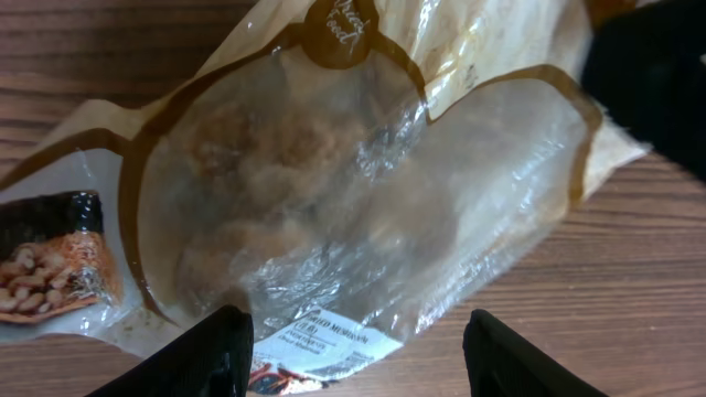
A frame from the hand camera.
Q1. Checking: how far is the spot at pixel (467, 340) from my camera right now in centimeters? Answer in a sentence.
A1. I'd estimate 9.6 cm.

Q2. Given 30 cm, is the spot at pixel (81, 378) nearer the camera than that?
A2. yes

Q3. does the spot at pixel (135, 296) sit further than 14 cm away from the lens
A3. no

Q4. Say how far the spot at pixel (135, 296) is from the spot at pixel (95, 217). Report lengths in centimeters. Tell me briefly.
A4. About 2.7 cm apart.

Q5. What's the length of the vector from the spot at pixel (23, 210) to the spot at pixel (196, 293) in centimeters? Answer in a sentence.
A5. It comes to 5.3 cm.

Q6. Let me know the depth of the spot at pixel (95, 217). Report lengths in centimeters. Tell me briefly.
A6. Roughly 10.3 cm.

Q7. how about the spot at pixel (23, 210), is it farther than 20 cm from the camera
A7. no

